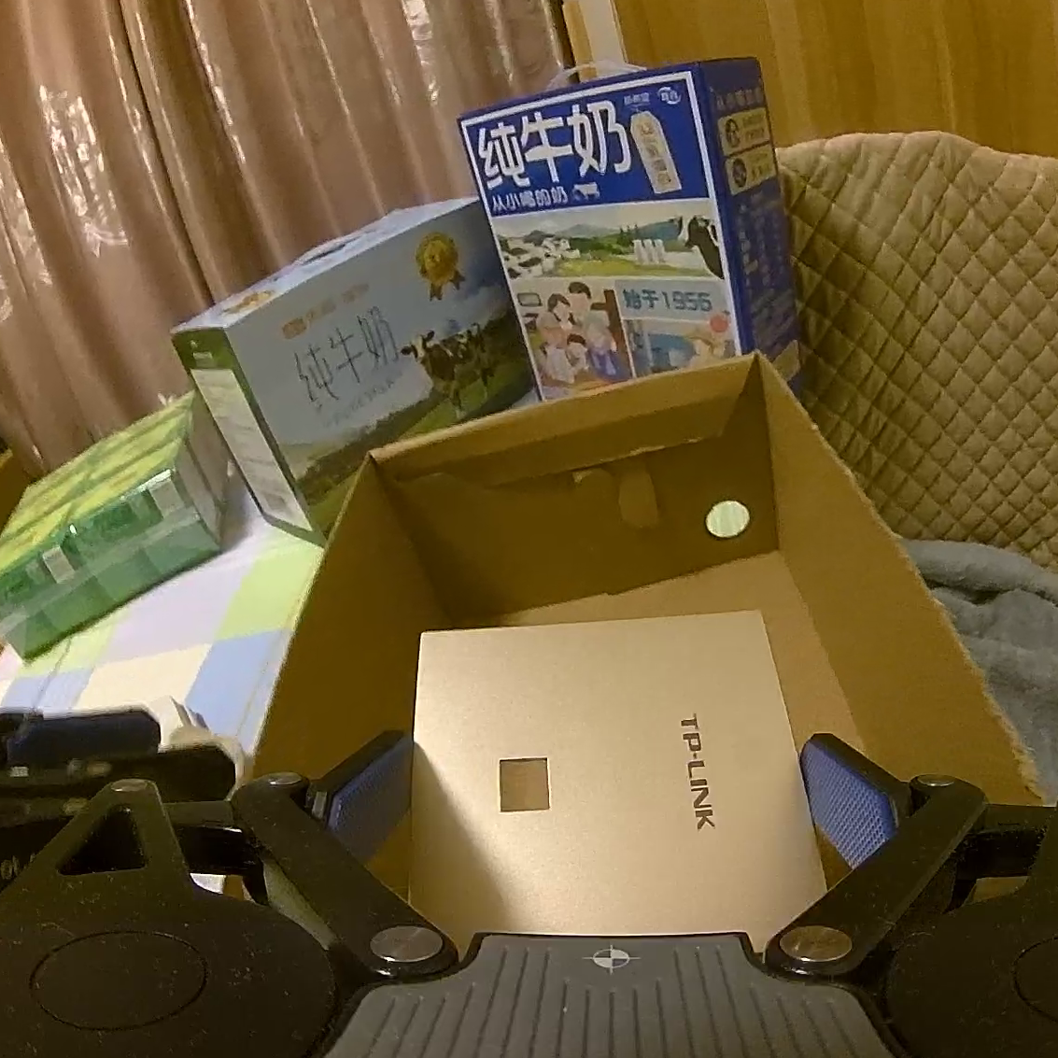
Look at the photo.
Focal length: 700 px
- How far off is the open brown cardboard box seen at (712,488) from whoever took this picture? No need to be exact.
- approx. 38 cm
